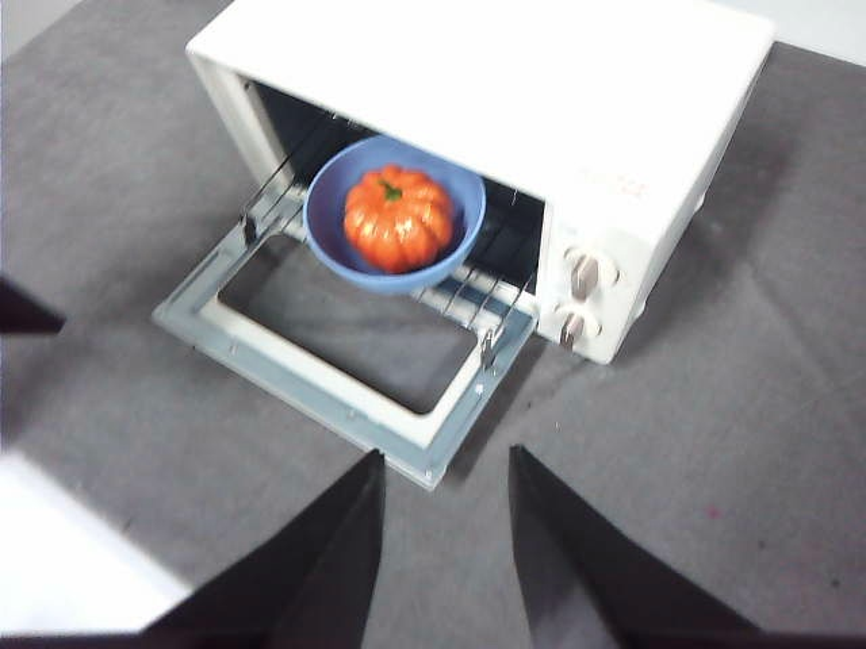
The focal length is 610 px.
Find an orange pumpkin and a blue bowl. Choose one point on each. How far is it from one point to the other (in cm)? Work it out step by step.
Orange pumpkin: at (398, 226), depth ≈ 43.5 cm
Blue bowl: at (376, 152), depth ≈ 47.5 cm
Gap across the image ≈ 6.7 cm
Depth gap = 47.5 − 43.5 = 4.0 cm
Total distance = √(gap across the image² + depth gap²) = √(6.7² + 4.0²) = 7.8 cm
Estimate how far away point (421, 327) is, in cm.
55.1
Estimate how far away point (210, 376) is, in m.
0.542
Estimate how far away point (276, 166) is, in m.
0.535
